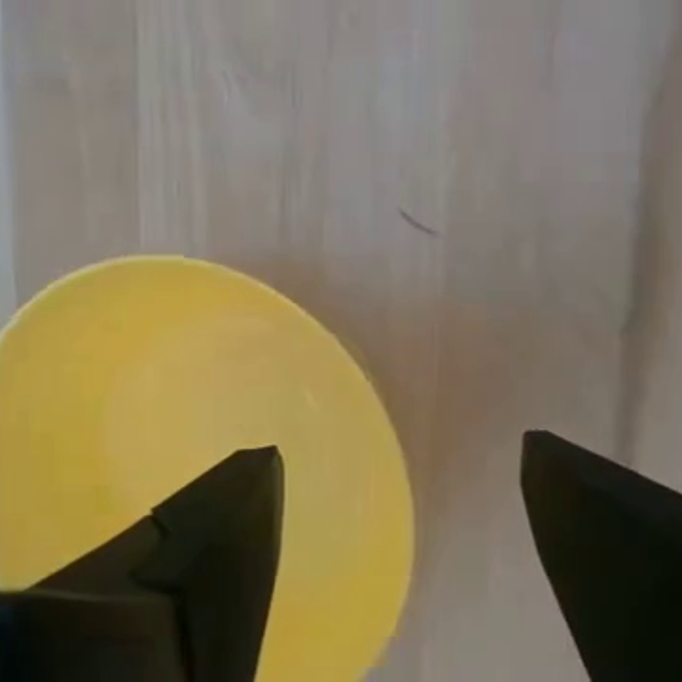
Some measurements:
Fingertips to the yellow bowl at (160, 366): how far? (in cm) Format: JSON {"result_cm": 10}
